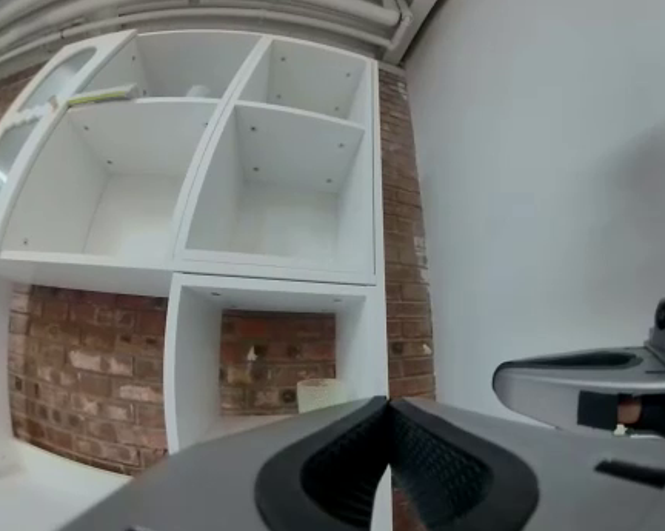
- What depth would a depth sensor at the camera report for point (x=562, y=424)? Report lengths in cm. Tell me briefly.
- About 6.2 cm.
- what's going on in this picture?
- a gripper is pointed at a mostly empty white shelving unit set against a brick wall, with a plain pale wall on the right.
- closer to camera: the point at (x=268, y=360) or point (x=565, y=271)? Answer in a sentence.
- Point (x=565, y=271) is nearer the lens.
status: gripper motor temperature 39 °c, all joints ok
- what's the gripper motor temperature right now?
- 39 °c
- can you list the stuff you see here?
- white shelves, a brick wall, a plain pale wall, ceiling pipes, a small off-white round object in a cubby, a yellow-green edged item up high, and gripper parts.
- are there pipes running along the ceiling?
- yes, there are
